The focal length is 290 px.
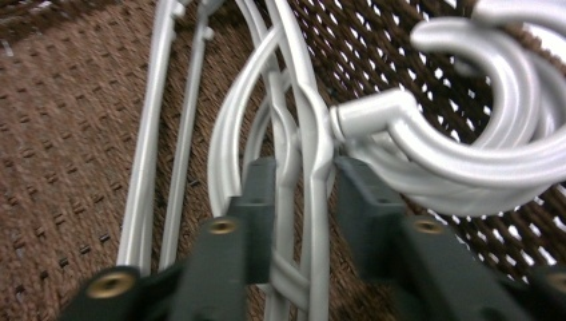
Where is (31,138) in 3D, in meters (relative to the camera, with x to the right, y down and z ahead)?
(-0.164, -0.015, 0.187)

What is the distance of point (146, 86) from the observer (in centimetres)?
20.8

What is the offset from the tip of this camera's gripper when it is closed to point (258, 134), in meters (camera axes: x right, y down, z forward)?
(-0.025, -0.024, 0.071)

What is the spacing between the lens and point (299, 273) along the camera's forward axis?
0.088 meters

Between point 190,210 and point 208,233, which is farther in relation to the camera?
point 190,210

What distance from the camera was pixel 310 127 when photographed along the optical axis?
0.098 meters

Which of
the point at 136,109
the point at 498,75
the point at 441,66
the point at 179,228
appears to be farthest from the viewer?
the point at 136,109

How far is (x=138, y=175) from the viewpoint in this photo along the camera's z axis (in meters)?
0.179

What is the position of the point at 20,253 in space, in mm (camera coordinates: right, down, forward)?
(-149, 53, 163)

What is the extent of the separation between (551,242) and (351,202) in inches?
4.29

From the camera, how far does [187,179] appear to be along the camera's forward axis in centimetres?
19.0

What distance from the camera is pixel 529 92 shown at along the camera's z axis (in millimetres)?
82

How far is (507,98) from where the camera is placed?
3.35 inches

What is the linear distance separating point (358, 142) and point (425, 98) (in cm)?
7.8

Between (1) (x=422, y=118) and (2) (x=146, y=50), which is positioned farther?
(2) (x=146, y=50)

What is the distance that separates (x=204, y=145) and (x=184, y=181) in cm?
2.8

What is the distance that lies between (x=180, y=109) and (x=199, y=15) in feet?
0.267

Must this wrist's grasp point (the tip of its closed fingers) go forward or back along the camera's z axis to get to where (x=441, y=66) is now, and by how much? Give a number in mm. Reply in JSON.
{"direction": "forward", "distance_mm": 19}

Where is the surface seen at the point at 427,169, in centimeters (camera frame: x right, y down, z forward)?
(4.3, 0.2, 8.5)

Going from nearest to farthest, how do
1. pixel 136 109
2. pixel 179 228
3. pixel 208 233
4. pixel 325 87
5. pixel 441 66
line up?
pixel 208 233
pixel 441 66
pixel 179 228
pixel 136 109
pixel 325 87

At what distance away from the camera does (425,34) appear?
0.312 ft

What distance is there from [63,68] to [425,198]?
0.246 metres

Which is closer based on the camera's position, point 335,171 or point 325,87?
point 335,171

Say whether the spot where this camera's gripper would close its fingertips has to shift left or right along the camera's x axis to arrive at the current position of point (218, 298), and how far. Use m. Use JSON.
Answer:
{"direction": "left", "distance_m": 0.021}

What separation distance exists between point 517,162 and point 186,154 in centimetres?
17.3

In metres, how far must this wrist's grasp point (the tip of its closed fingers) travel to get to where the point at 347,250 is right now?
0.089

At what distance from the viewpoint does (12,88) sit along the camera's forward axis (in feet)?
0.649
